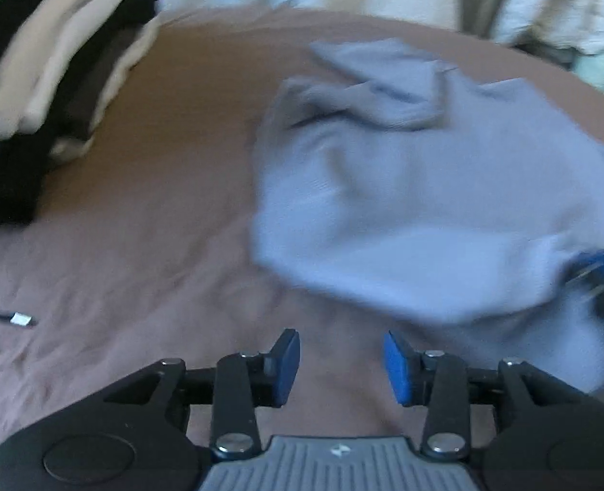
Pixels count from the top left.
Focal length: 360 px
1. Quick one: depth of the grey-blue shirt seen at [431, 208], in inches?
About 11.7 inches
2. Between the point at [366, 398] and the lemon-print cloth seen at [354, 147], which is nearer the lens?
I can't spot any lemon-print cloth.
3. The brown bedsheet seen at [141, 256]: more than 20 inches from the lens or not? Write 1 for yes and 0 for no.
0
